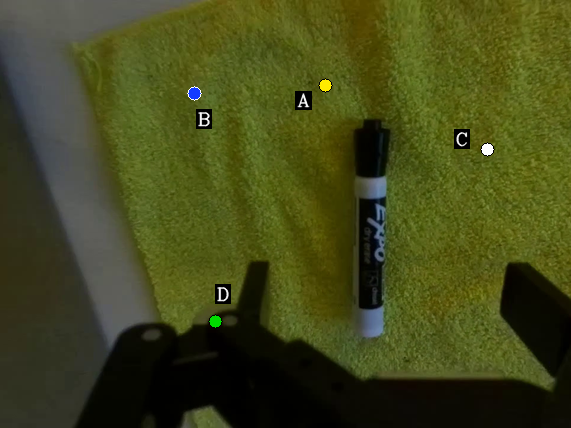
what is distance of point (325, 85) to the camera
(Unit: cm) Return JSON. {"value_cm": 22.5}
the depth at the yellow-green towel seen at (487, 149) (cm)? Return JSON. {"value_cm": 21.5}
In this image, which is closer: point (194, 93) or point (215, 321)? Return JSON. {"value": "point (215, 321)"}
